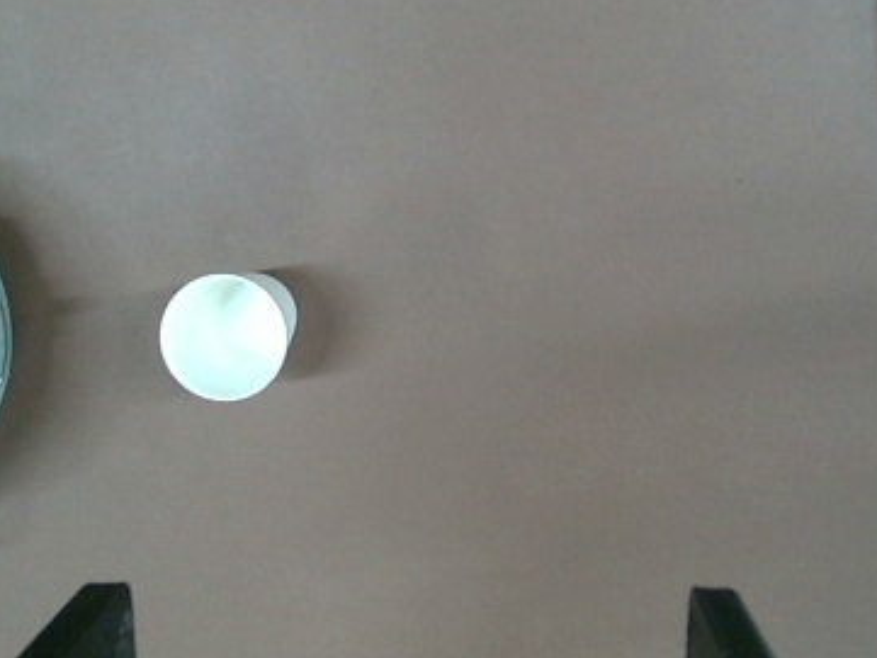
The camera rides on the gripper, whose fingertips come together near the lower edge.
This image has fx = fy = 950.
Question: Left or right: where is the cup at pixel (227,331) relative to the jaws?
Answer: Left

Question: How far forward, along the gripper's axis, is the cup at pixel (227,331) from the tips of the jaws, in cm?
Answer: 40.7 cm

